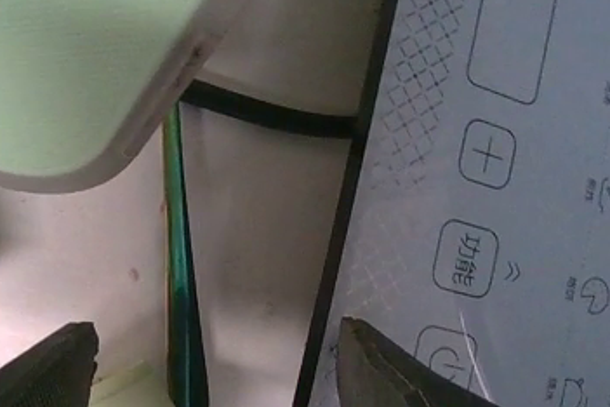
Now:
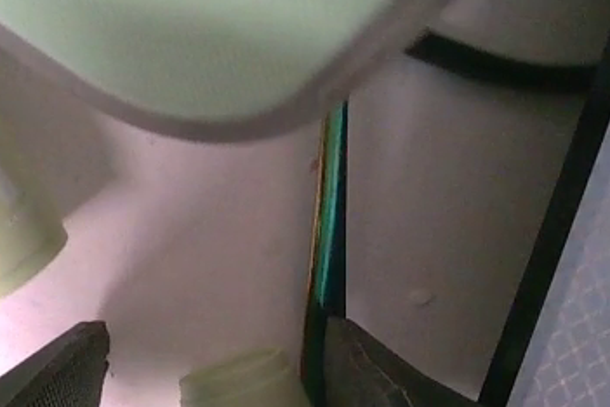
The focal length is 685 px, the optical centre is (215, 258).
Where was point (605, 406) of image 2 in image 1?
hidden
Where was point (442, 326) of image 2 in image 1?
[292, 332]
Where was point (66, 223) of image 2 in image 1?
out of view
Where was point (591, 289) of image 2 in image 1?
[368, 281]
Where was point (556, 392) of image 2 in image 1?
hidden
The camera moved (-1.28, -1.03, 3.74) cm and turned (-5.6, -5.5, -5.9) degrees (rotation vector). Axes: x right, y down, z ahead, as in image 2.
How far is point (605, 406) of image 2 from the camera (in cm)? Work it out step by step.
Same point in image 1: hidden, so can't triangulate
Estimated depth ≈ 11.3 cm
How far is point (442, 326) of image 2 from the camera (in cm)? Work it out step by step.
Same point in image 1: (292, 332)
Lens distortion: small
Corrected for the turn = (292, 332) rotated by (5.6, 5.5, 5.9) degrees = (354, 276)
Parallax in x = 354 - 442 = -88 px
Pixels from centre = 354 - 215 = 139 px
Depth = (focal length * move right - pixels from centre * move ahead) / parallax = (685 * (-1.28) - 139 * 3.74) / (-88) = (-876.8 - 519.86) / (-88) = -1396.66 / (-88) = 15.9 cm
